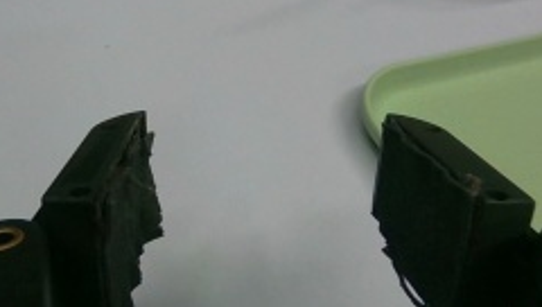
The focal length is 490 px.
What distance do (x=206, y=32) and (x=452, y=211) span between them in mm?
212

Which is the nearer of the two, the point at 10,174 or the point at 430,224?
the point at 430,224

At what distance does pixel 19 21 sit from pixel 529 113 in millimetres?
270

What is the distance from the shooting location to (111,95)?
0.23 m

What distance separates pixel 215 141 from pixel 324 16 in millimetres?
120

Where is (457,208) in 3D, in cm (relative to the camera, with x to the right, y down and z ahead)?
(2.9, 0.9, 8.1)

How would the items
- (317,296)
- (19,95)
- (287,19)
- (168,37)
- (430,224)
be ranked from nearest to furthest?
(430,224) → (317,296) → (19,95) → (168,37) → (287,19)

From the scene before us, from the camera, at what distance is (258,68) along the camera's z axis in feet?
0.83

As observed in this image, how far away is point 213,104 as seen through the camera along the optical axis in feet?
0.76

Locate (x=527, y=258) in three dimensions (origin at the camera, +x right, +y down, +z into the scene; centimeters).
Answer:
(3.8, 1.6, 7.9)

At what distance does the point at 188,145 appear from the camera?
21.4 cm

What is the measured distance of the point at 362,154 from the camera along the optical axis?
225 mm

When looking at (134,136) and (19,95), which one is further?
(19,95)

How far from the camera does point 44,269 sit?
61 millimetres

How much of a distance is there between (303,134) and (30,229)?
168 mm

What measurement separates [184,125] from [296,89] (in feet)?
0.20

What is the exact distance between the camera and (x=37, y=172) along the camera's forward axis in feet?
0.63

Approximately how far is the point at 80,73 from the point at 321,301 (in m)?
0.16

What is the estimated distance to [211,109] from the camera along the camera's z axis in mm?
230

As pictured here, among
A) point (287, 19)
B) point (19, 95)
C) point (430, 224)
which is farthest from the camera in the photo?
point (287, 19)

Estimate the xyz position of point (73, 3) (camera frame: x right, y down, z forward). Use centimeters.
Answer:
(-11.5, -8.7, 27.2)

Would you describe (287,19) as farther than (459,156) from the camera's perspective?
Yes

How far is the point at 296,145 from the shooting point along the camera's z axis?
223 millimetres
